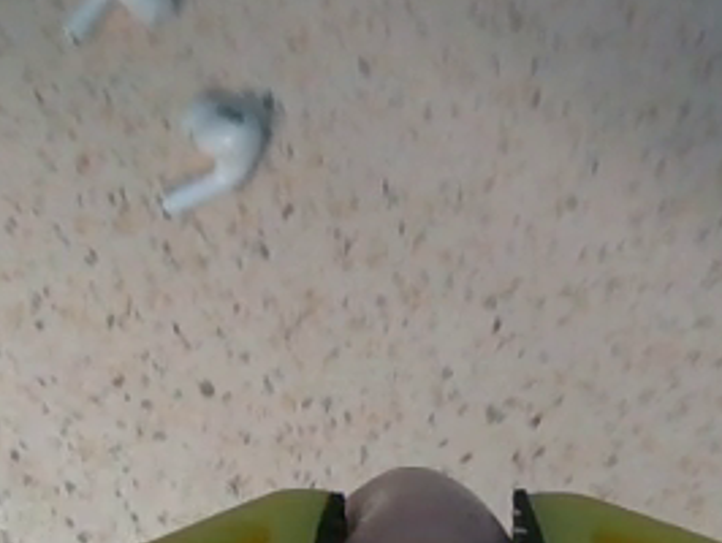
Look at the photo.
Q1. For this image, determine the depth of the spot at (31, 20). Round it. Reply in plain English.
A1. That's 29 centimetres.

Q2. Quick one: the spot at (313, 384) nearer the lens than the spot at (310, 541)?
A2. no

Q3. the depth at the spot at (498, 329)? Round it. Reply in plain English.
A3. That's 26 centimetres.

